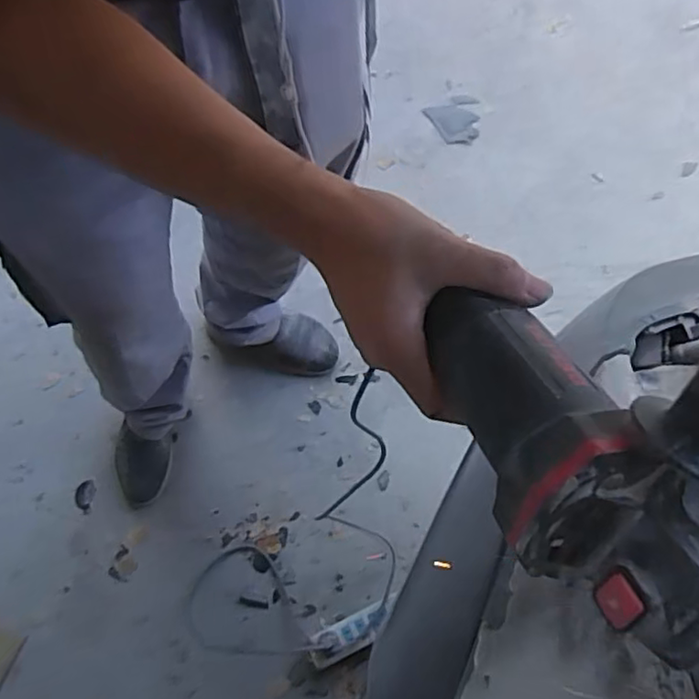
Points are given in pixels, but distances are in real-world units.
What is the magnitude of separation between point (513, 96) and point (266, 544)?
1.04 m

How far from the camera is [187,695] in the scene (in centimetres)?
103.4

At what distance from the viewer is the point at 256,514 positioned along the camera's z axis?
1115mm

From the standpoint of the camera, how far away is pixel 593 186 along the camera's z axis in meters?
1.32

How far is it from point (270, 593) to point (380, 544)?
0.21 meters

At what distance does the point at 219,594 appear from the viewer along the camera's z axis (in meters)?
1.08

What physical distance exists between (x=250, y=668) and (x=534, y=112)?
1.22 m

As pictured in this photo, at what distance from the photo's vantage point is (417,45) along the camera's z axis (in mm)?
1362

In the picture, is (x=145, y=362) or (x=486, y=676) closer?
(x=486, y=676)

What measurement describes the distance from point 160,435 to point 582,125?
1.06 meters

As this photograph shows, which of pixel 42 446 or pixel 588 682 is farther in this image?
pixel 42 446

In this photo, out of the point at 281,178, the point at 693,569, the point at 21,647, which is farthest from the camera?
the point at 21,647

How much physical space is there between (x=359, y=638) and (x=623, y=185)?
1.02 m

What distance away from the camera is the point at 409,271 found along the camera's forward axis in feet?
1.06

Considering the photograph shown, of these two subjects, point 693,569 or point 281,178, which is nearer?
point 693,569

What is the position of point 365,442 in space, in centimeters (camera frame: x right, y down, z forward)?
(3.0, 17.2, 116.5)

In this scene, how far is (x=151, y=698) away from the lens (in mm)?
1032

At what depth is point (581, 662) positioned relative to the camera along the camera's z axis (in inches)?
13.82

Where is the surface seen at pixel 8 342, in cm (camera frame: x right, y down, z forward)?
(-66.3, -1.4, 120.2)

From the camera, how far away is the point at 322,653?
41.00 inches

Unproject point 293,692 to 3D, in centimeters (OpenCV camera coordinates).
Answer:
(-9.5, 58.0, 104.2)

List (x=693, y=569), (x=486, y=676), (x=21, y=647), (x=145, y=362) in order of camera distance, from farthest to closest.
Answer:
(x=21, y=647) > (x=145, y=362) > (x=486, y=676) > (x=693, y=569)

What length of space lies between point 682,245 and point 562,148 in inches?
12.18
